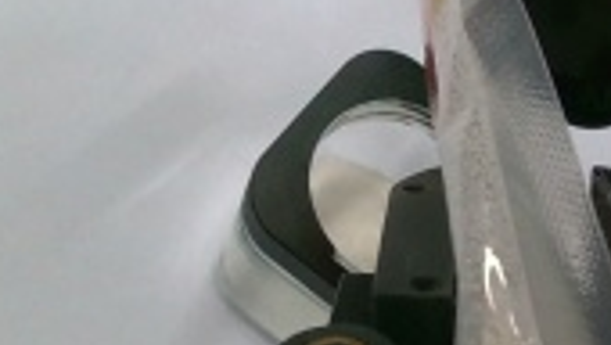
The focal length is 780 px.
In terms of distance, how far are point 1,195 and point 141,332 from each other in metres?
0.06

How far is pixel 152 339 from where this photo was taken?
10.67 inches

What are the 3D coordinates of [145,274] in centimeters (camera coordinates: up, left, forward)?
(-3.5, 5.3, 27.9)

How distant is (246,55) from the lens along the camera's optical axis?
319mm

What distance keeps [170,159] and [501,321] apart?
0.749 ft

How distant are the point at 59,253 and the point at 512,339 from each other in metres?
0.22

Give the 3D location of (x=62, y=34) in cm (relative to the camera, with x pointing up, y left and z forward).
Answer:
(4.9, 8.5, 30.5)

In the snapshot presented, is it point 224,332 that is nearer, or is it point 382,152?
point 224,332

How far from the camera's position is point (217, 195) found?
11.61 inches

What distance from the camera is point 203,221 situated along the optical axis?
29.0cm

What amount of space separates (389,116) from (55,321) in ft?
0.42

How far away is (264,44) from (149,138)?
61 millimetres

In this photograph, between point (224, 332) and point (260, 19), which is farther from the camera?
point (260, 19)

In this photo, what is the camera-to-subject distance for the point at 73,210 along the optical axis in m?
0.28

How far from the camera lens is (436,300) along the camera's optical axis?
8.1 centimetres

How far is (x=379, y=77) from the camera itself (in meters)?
0.23

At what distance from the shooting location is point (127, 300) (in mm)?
274

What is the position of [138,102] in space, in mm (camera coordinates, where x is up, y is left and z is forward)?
(25, 59, 301)

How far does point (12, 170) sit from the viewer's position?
28.3 centimetres

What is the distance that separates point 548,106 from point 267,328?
187 millimetres
